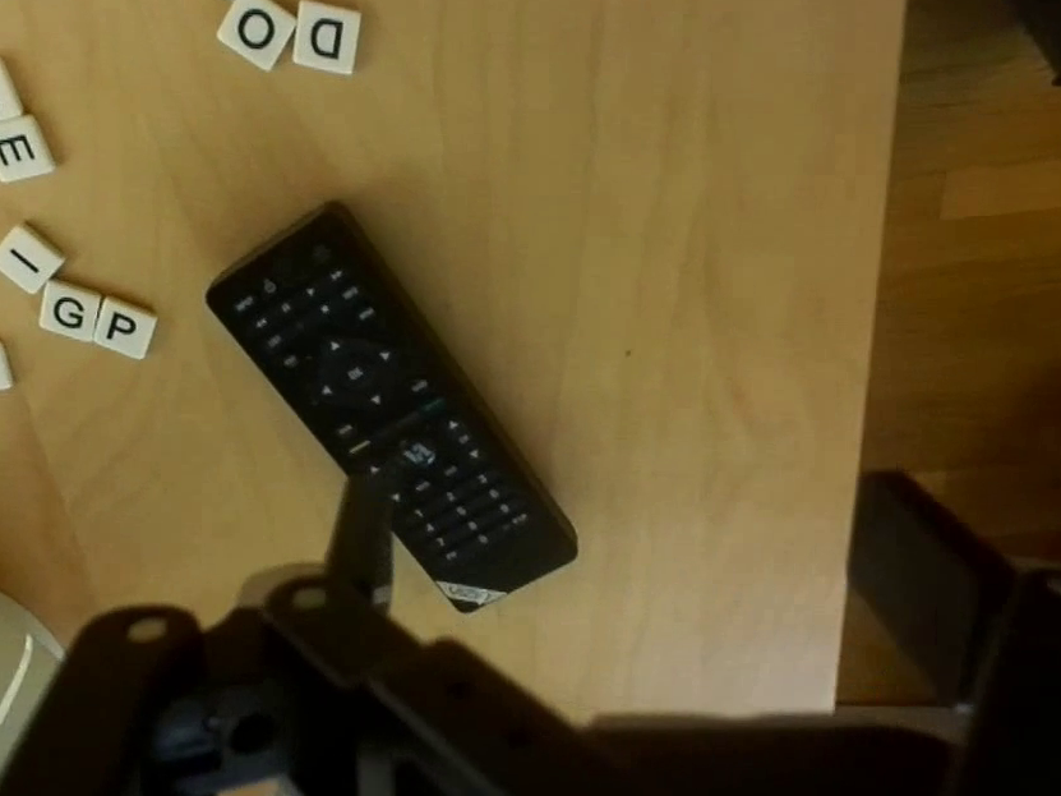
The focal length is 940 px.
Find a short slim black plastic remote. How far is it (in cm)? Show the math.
Position in the image: (313, 308)
Edges: (336, 460), (460, 372)
Span in the image = √((460 − 336)² + (460 − 372)²) = 152 px
Physical span ≈ 5.5 cm
Depth = focal length × physical span / span in the image = 940 × 5.5 / 152 = 34.0 cm
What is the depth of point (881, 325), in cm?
117.5
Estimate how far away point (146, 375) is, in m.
0.34
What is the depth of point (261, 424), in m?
0.35
